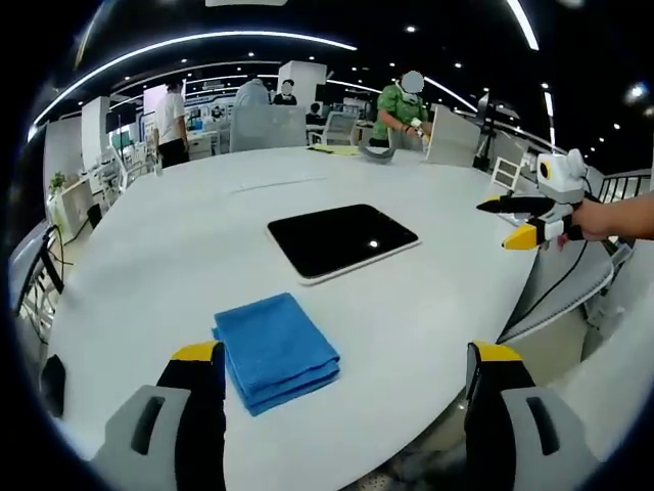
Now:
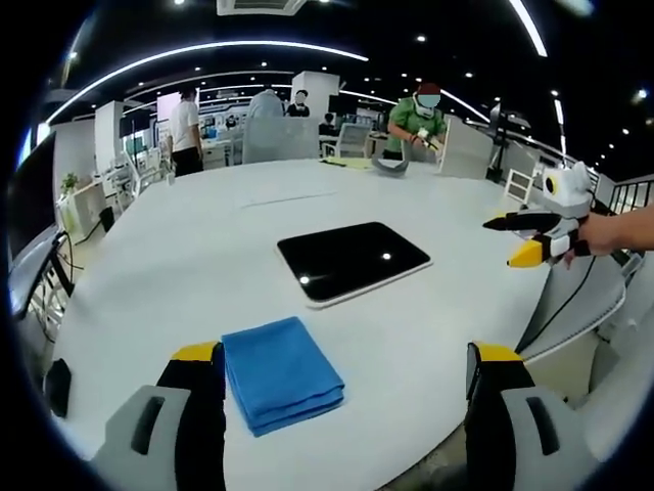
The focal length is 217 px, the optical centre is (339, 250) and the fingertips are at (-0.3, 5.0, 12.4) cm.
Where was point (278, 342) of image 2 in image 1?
[271, 317]
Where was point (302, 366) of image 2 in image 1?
[297, 340]
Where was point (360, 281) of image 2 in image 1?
[350, 259]
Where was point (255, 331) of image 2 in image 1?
[248, 308]
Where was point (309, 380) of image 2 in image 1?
[303, 353]
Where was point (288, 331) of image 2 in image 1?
[281, 307]
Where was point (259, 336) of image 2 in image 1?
[251, 312]
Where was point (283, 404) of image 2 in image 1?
[279, 379]
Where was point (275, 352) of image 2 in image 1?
[268, 327]
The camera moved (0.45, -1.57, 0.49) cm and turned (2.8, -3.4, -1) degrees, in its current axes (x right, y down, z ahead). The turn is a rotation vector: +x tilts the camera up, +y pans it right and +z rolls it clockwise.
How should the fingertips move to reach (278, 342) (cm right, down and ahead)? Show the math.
Match in image 1: (271, 317)
Lens distortion: too large to triangulate
Depth ≈ 19.3 cm
Right of the camera ≈ -6.0 cm
Down from the camera ≈ 9.0 cm
Offset = (right, down, depth) - fingertips = (-6.0, 9.0, 19.3) - (-0.3, 5.0, 12.4) = (-5.7, 4.0, 6.9) cm
Between the fingers? no
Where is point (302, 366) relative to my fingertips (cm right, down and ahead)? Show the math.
Match in image 1: (297, 340)
Lens distortion: too large to triangulate
Depth ≈ 17.4 cm
Right of the camera ≈ -3.3 cm
Down from the camera ≈ 10.5 cm
Offset = (right, down, depth) - fingertips = (-3.3, 10.5, 17.4) - (-0.3, 5.0, 12.4) = (-3.0, 5.5, 5.0) cm
Between the fingers? no
